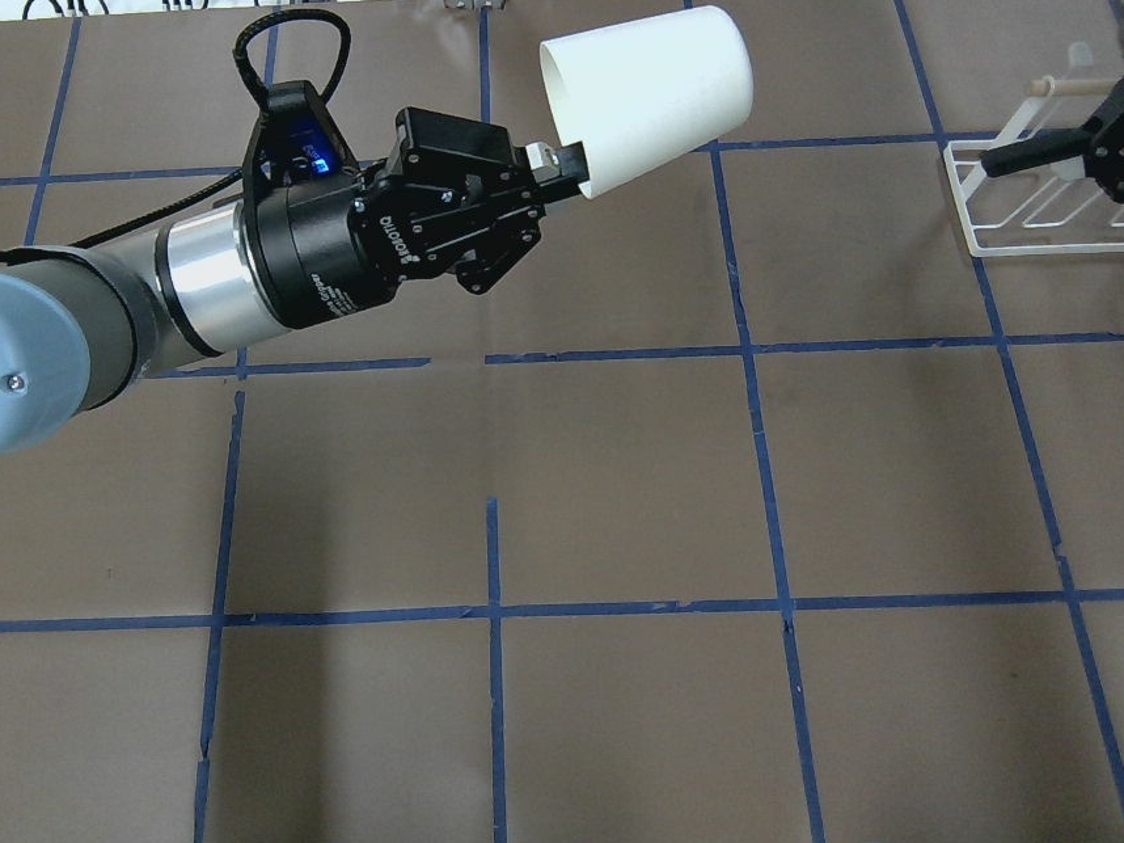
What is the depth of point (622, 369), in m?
0.871
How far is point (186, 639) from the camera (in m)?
0.791
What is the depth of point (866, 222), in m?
0.920
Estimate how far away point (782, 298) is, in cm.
89.8
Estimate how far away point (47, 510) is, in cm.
84.5
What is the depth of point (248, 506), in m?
0.836
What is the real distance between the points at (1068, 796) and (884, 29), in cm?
78.0
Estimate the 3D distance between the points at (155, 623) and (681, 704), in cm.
45.3
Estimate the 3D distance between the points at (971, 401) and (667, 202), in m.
0.343
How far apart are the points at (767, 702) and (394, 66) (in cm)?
75.8
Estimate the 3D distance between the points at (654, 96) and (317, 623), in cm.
55.3
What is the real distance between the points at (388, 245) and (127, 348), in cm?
14.0
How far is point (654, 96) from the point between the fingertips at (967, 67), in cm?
14.3
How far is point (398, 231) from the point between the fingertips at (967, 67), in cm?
27.5
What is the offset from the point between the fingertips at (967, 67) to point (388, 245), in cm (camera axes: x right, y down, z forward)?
-26.6, 7.0, 7.0
